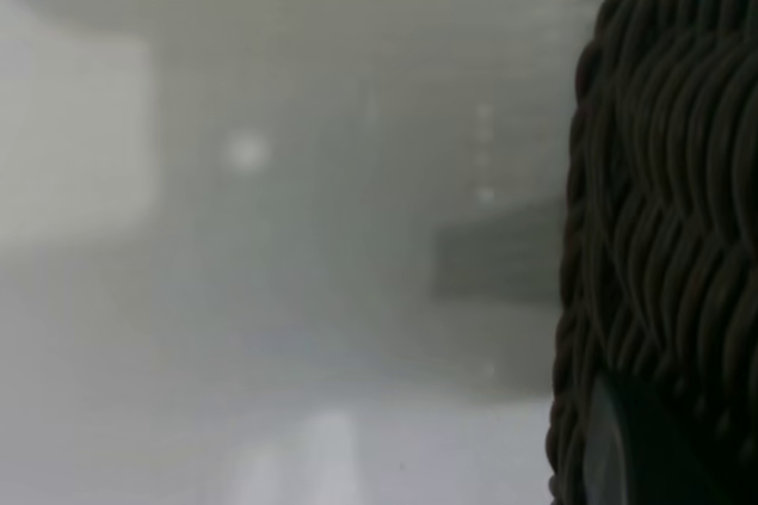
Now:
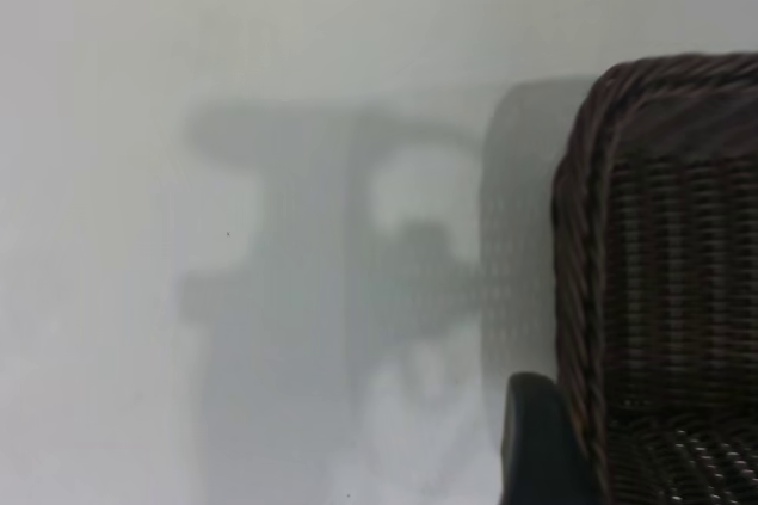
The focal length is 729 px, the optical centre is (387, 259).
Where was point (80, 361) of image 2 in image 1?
out of view
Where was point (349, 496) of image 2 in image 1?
out of view
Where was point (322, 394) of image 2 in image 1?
[88, 481]
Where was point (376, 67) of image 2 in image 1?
out of view
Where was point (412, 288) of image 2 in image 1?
[258, 278]
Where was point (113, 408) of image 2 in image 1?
out of view
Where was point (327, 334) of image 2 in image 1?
[89, 374]
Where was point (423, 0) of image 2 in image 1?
out of view
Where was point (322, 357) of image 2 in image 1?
[82, 416]
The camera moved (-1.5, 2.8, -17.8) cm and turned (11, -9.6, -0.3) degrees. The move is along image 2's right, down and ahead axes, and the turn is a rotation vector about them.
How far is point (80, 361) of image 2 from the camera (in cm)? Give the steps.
In image 1: out of view, so can't triangulate
Depth ≈ 35.4 cm
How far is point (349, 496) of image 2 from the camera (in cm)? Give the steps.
In image 1: out of view, so can't triangulate
Depth ≈ 37.5 cm
